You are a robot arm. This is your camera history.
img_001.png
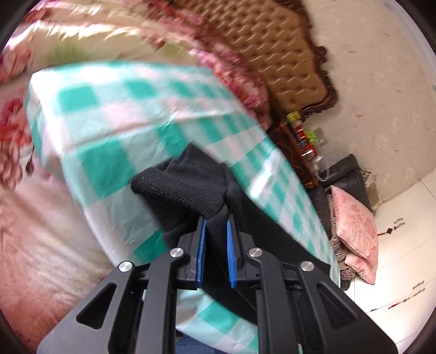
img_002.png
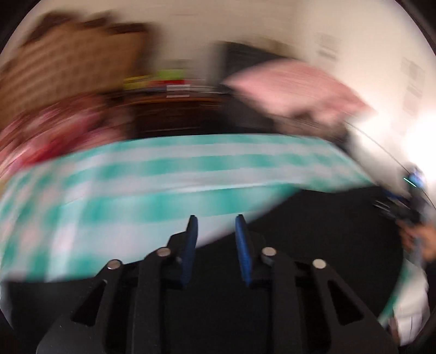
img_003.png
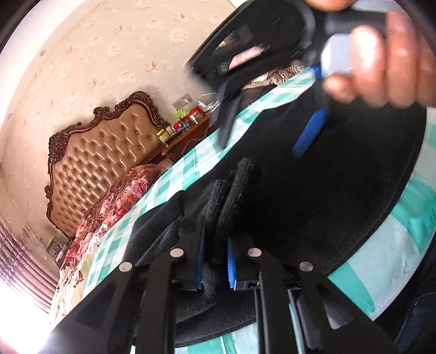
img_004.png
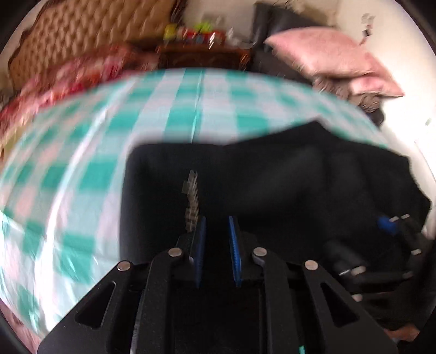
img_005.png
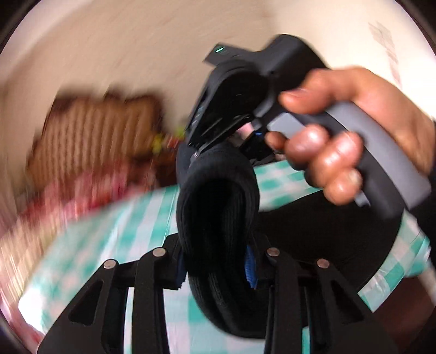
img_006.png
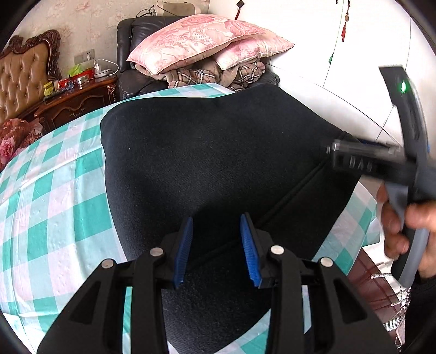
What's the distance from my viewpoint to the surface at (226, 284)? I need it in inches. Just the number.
3.3
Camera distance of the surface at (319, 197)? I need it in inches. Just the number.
4.9
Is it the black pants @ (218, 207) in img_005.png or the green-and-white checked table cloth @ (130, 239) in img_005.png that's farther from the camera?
green-and-white checked table cloth
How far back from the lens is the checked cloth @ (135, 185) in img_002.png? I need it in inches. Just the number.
10.4
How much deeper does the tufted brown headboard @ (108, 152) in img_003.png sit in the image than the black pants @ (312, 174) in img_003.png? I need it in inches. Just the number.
46.9
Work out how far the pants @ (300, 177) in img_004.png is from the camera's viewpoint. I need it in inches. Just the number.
6.0
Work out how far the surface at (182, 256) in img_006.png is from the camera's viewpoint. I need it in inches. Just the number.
3.1
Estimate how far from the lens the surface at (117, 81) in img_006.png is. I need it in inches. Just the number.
29.0
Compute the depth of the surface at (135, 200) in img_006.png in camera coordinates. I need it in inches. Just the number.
4.8
